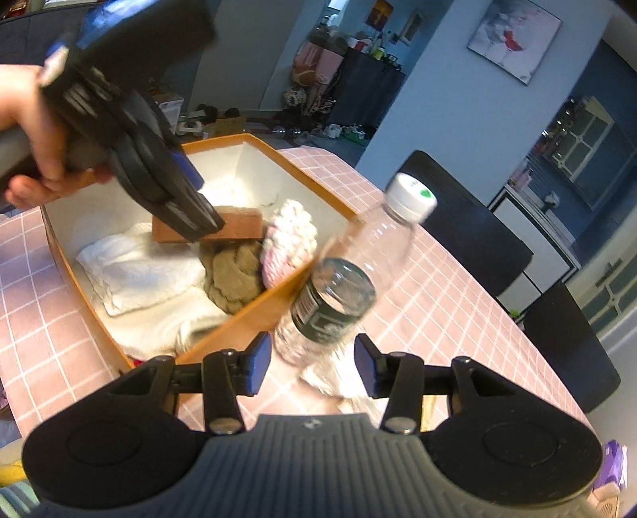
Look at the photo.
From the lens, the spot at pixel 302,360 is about 0.312 meters away.
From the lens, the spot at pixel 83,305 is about 0.173 meters away.
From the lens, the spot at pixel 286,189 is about 0.393 meters away.
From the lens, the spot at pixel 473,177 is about 1.672 meters away.
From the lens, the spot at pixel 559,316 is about 0.595 meters away.
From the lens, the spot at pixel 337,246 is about 0.230 meters away.
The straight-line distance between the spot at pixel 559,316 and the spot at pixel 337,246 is 0.745 meters.
